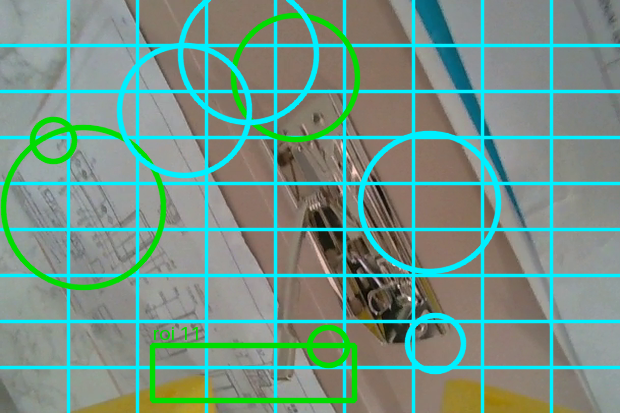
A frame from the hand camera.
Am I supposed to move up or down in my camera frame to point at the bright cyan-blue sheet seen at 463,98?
up
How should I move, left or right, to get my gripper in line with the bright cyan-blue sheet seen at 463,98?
right
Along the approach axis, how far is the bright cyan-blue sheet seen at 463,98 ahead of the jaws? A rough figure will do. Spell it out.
six centimetres
